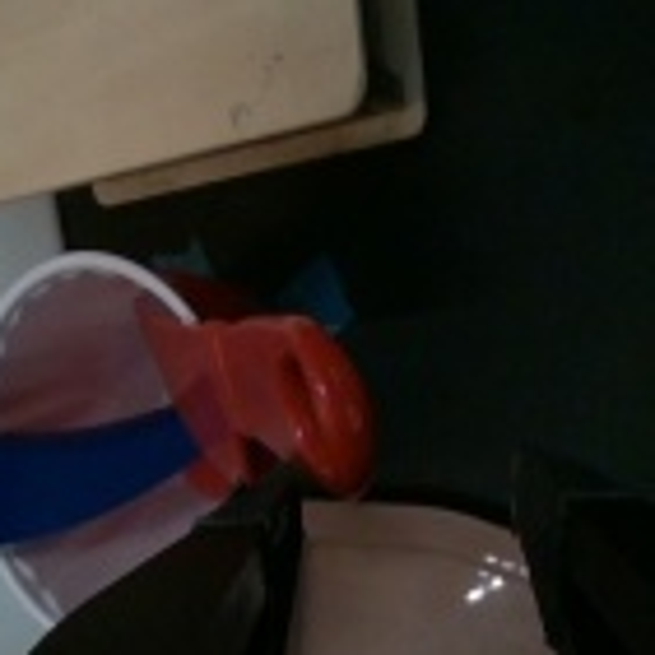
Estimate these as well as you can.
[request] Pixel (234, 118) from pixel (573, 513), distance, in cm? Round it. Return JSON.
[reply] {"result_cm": 13}
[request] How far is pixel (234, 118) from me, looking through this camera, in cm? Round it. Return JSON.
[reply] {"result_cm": 20}
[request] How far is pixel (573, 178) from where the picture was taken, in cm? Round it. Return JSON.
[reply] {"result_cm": 29}
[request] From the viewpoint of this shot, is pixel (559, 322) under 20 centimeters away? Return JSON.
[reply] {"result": false}
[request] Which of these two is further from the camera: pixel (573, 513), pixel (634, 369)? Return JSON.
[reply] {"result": "pixel (634, 369)"}
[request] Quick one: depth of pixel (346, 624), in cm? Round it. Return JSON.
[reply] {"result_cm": 33}
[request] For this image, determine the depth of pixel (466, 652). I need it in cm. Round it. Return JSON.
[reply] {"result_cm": 32}
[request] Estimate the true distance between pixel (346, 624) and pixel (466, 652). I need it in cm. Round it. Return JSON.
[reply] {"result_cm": 6}
